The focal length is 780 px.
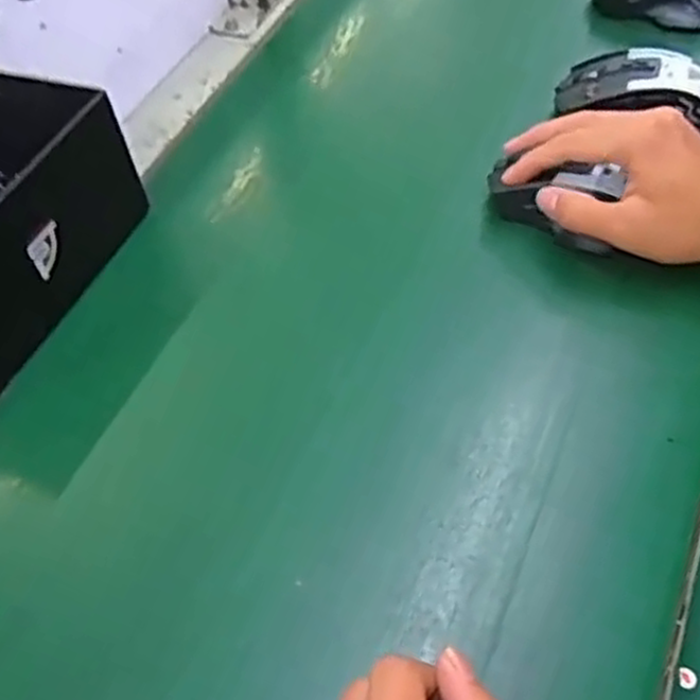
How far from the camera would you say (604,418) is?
40.3 cm

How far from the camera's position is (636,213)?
1.440 ft

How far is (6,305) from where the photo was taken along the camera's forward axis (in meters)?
0.445

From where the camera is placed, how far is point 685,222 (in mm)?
435

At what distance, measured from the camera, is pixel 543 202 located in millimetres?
470

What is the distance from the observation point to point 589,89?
0.546 m

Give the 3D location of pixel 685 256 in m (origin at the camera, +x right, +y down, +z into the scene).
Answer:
(0.187, -0.050, 0.445)

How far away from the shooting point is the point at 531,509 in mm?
373

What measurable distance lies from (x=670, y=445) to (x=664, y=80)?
27.2cm

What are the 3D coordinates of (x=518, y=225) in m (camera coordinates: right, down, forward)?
(0.106, -0.076, 0.502)

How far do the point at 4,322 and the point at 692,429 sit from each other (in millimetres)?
381

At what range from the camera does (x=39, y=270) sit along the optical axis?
0.458 meters

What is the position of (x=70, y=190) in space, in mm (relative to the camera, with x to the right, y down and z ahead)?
(-166, -92, 465)

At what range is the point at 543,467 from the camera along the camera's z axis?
384mm
